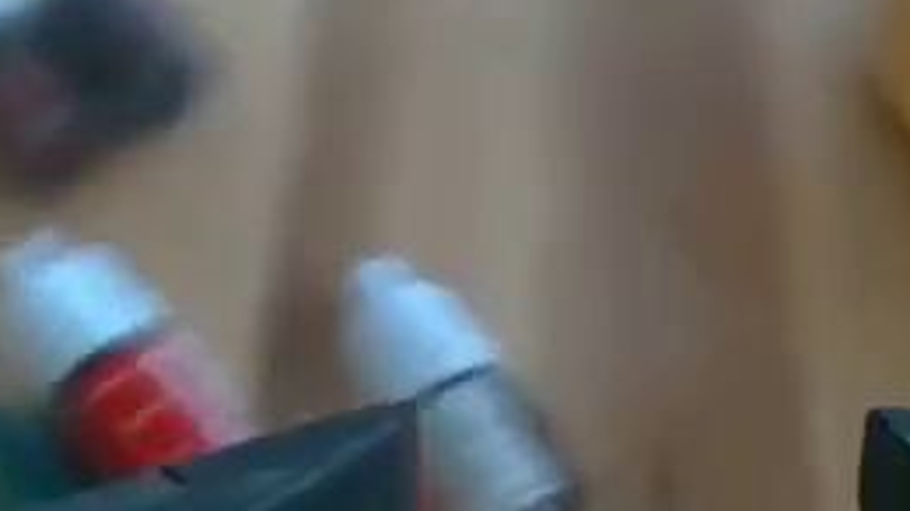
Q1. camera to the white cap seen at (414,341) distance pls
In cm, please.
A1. Roughly 16.4 cm.

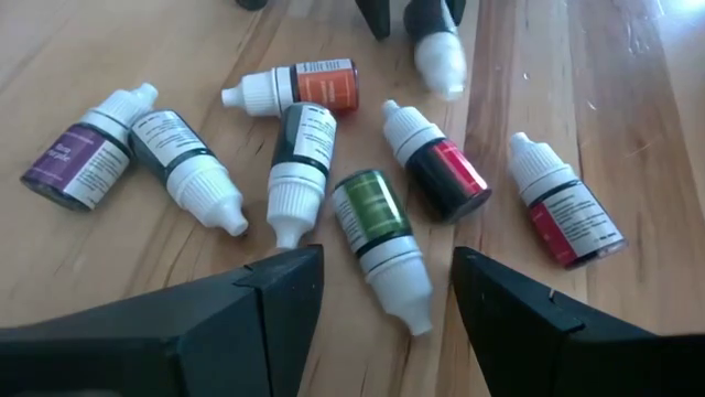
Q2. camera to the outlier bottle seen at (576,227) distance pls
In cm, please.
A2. Roughly 10.5 cm.

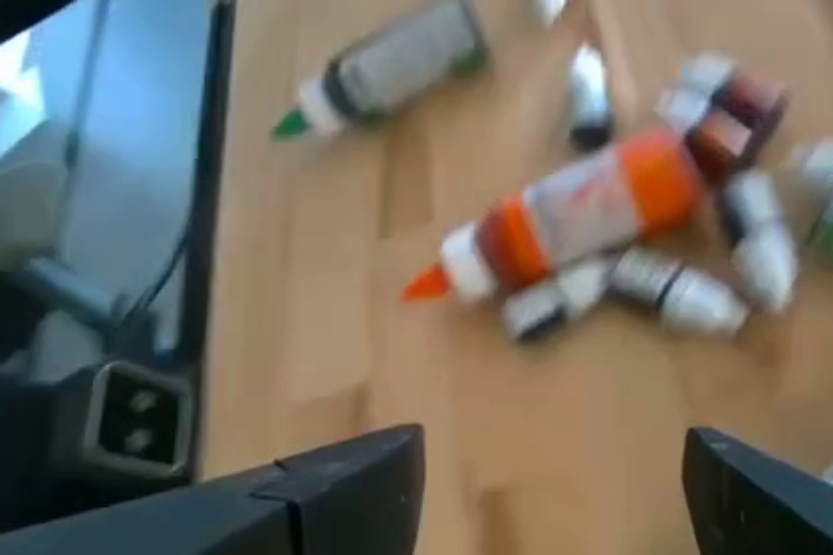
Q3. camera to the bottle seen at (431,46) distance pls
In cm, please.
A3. Roughly 30.0 cm.

